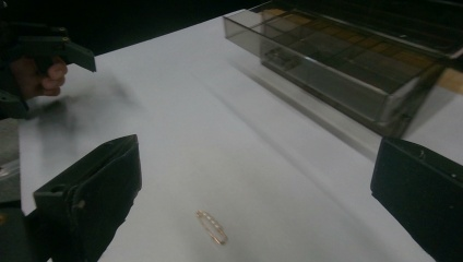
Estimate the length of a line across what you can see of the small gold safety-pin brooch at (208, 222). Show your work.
True size ≈ 3.7 cm
Opposite edges: (200, 211), (224, 243)
Size in pixels = √((224 − 200)² + (243 − 211)²) = 40 px
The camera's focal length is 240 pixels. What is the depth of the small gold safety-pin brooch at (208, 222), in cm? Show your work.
Depth = focal length × true size ÷ size in pixels = 240 × 3.7 ÷ 40 = 22.2 cm
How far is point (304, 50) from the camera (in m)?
0.300
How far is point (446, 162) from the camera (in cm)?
7.0
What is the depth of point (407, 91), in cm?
19.0
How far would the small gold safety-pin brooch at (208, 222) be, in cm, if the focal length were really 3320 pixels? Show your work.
Depth = focal length × true size ÷ size in pixels = 3320 × 3.7 ÷ 40 = 307.1 cm
